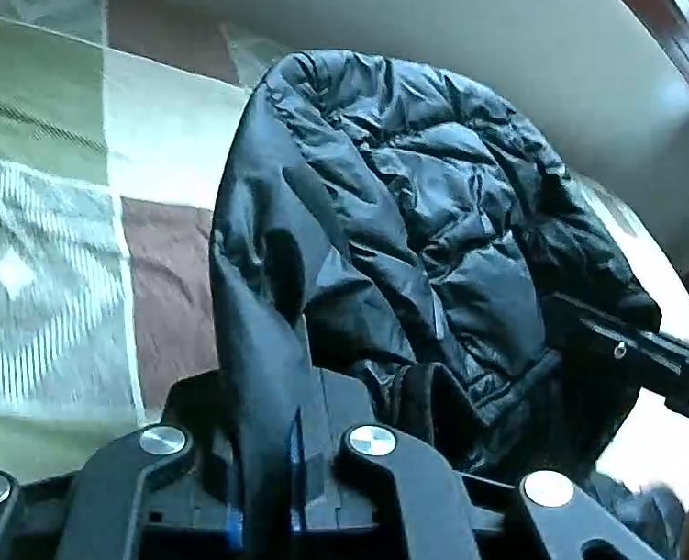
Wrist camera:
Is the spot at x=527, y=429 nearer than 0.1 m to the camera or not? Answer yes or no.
no

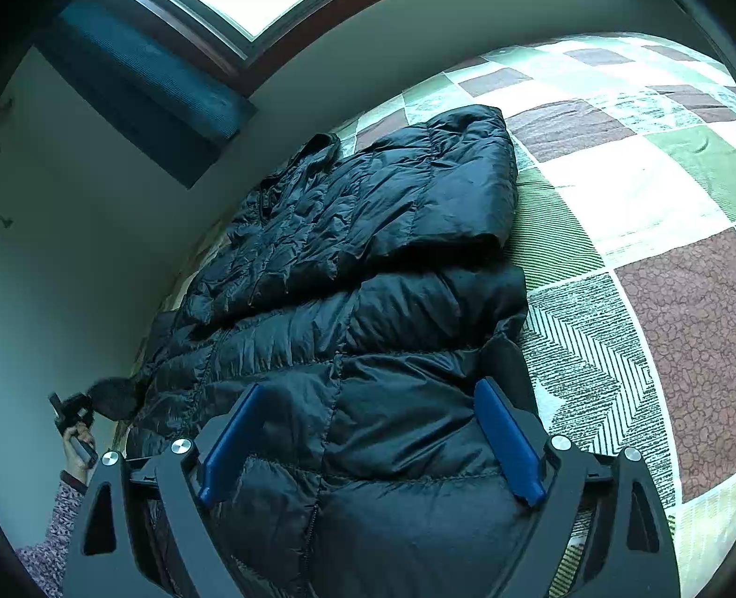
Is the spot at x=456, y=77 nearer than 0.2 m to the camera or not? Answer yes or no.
no

